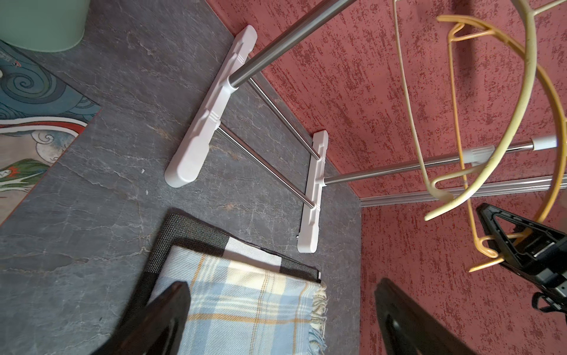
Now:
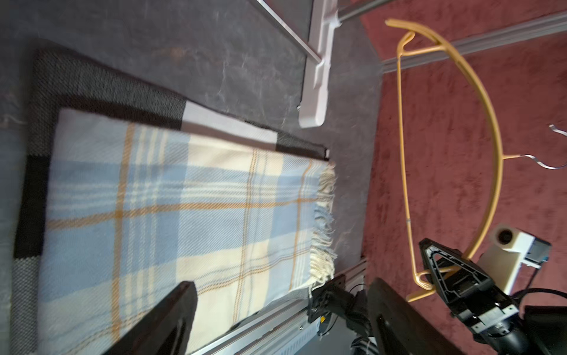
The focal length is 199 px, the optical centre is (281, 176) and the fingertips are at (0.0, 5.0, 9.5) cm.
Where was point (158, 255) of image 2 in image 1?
out of view
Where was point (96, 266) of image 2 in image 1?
out of view
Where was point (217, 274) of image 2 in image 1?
out of view
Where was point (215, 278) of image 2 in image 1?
out of view
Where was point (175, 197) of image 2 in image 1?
[211, 307]
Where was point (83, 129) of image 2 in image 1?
[181, 258]
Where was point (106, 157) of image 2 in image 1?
[186, 276]
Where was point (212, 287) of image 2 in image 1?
out of view
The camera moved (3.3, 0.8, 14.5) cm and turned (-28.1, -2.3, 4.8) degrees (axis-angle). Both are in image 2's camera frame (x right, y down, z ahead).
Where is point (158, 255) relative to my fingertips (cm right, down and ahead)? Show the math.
Same point in image 1: out of view, so can't triangulate
Estimated depth ≈ 21.4 cm
Right of the camera ≈ -13.2 cm
Down from the camera ≈ 8.0 cm
From the fingertips = (right, down, depth) − fingertips = (-13.2, 8.0, 21.4) − (0.0, 5.0, 9.5) = (-13.2, 3.0, 11.9) cm
Would the fingertips close on that exact spot? no
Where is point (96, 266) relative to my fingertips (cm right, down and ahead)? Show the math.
Same point in image 1: out of view, so can't triangulate
Estimated depth ≈ 17.7 cm
Right of the camera ≈ -16.4 cm
Down from the camera ≈ 7.5 cm
From the fingertips = (right, down, depth) − fingertips = (-16.4, 7.5, 17.7) − (0.0, 5.0, 9.5) = (-16.4, 2.5, 8.2) cm
Would the fingertips close on that exact spot? no
